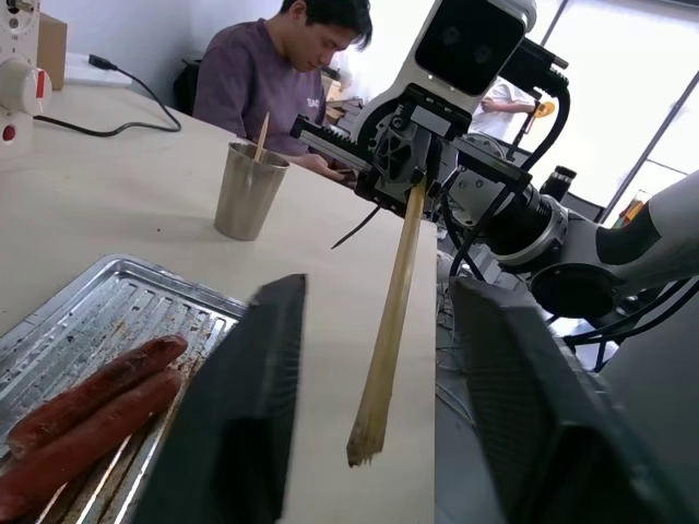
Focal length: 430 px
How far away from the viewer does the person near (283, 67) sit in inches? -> 46.1
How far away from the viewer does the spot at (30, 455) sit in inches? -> 6.7
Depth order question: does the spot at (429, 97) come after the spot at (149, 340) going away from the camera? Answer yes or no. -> no
